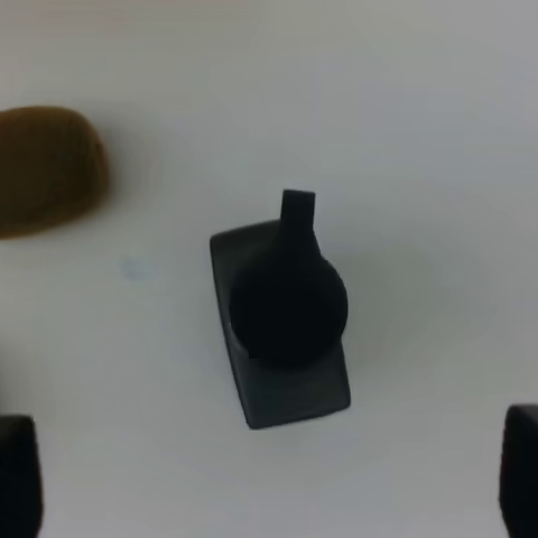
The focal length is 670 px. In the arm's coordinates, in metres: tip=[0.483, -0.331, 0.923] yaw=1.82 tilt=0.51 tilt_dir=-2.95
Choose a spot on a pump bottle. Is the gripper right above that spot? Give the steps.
Pump bottle: at (277, 325)
Spot straight below the gripper: (253, 407)
Error right in the picture ≈ 0.005 m
Error up in the picture ≈ 0.024 m
Picture right, in the arm's axes = (cos(yaw), sin(yaw)) = (cos(1.82), sin(1.82)) = (-0.247, 0.969)
Picture up, in the arm's axes = (-sin(yaw), cos(yaw)) = (-0.969, -0.247)
Move = error right × picture right + error up × picture up = 0.005 × (-0.247, 0.969) + 0.024 × (-0.969, -0.247) = (-0.024, -0.001) m
Goal = tip + move = (0.483, -0.331) + (-0.024, -0.001) = (0.459, -0.332) m
Length of the move = √((-0.024)² + (-0.001)²) = 0.024 m
Lined up (within 0.02 m)? 0.024 ≥ 0.02, so no
